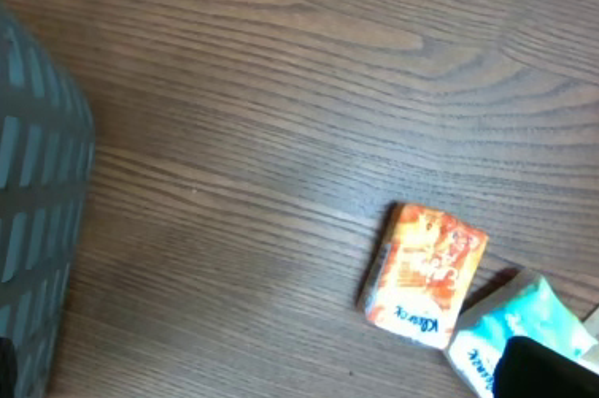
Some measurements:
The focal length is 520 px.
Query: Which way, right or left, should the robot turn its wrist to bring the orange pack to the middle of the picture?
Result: right
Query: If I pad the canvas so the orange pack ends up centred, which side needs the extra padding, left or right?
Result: right
